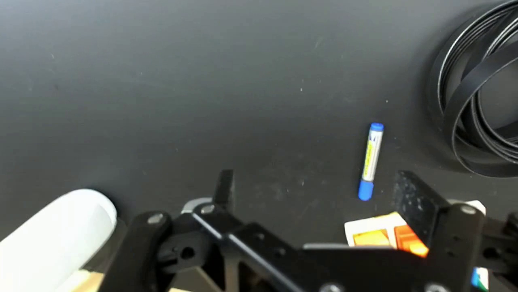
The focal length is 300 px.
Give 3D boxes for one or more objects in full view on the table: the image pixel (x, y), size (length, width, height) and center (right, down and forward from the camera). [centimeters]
1. blue and white marker: [365, 191], [12.9, 2.1, 2.0], [16.8, 2.7, 45.2] cm

